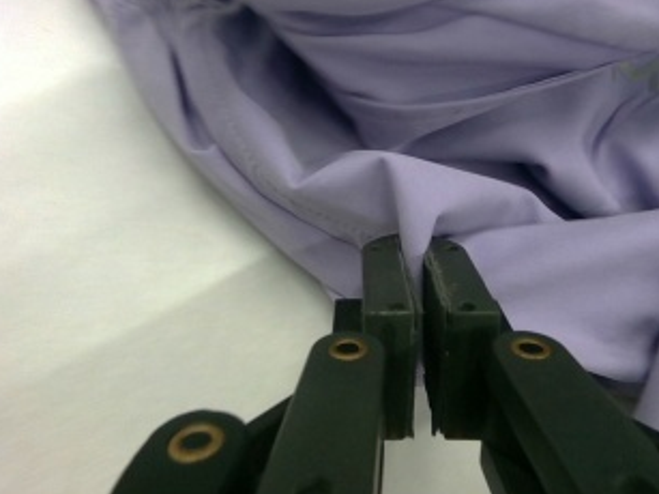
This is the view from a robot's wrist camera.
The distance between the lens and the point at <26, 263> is 11.1 centimetres.
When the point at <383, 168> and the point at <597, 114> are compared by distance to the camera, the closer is the point at <383, 168>.
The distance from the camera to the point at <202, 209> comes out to 12.4 centimetres.
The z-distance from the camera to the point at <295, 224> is 10.5 centimetres.
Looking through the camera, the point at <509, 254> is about 10.5 centimetres away.
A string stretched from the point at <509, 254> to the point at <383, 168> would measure 3.6 centimetres.
